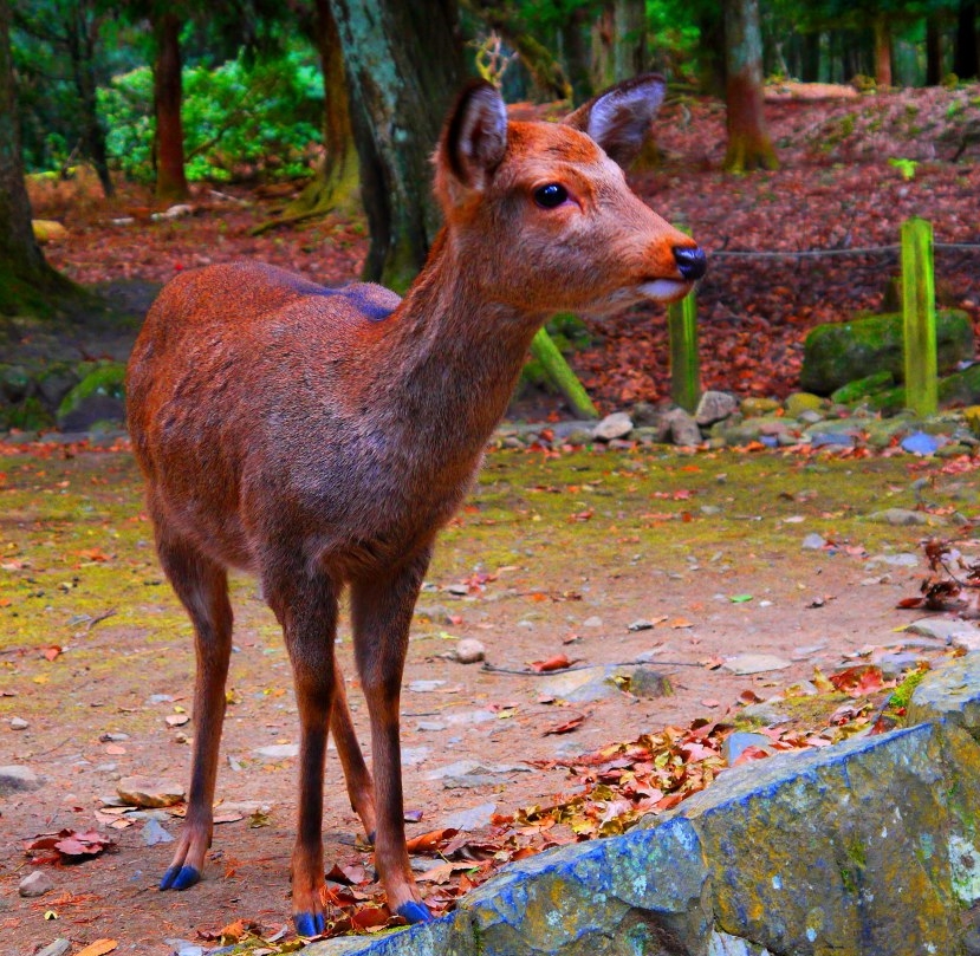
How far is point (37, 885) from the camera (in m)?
4.035
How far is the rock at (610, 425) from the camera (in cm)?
1171.9
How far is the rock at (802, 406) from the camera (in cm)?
1206.2
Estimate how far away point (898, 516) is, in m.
8.117
